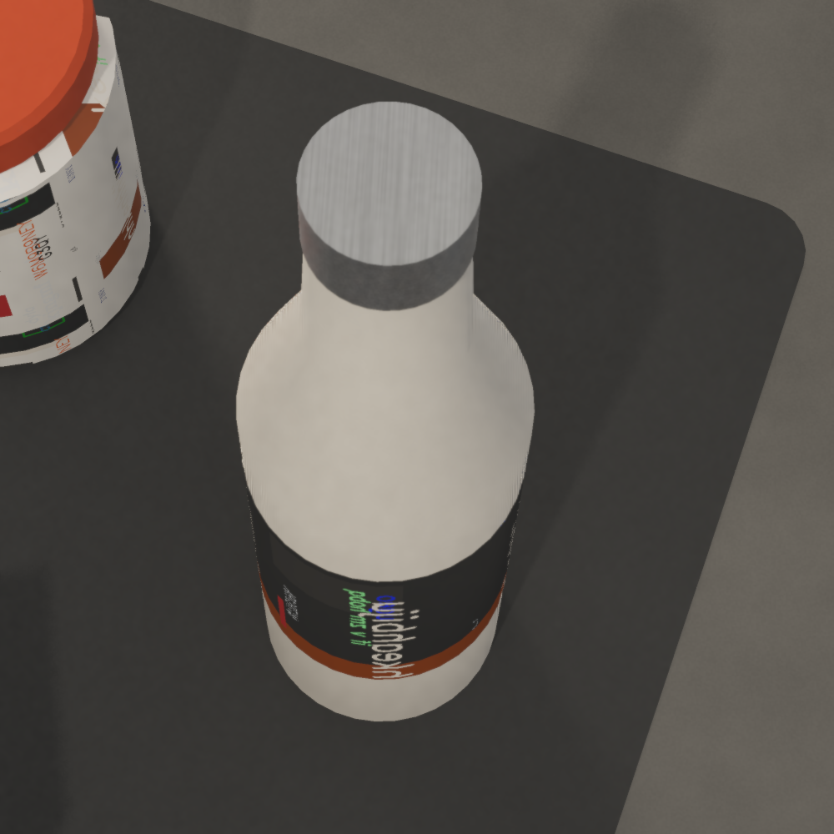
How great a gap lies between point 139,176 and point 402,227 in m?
0.24

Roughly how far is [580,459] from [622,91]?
0.12 metres

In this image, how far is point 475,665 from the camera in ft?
1.80

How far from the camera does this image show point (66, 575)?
1.859 feet

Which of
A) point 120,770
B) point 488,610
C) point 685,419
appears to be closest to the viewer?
point 488,610

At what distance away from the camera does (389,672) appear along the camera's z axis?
511 millimetres

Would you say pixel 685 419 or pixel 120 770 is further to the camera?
pixel 685 419

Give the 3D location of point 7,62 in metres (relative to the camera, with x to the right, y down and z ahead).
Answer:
(-0.093, -0.080, 0.493)

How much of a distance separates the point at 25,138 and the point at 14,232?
3.2 cm

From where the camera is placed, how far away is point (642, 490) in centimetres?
57.9

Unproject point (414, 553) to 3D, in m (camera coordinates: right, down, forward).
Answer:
(0.000, 0.027, 0.433)

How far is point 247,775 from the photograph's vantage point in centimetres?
54.8

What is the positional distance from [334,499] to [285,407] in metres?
0.02

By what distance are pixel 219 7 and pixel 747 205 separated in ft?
0.54

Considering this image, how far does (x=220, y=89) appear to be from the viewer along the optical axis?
0.62 metres

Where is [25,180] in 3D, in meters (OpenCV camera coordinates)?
(-0.090, -0.055, 0.502)

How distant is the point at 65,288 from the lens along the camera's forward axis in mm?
554

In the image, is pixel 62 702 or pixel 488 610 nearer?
pixel 488 610

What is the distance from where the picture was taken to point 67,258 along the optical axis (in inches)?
21.36

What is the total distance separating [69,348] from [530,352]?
0.12 m

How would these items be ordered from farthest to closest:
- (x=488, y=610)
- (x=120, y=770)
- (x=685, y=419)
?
(x=685, y=419), (x=120, y=770), (x=488, y=610)

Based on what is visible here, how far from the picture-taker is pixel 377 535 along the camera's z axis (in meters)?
0.42

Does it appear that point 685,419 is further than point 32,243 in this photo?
Yes
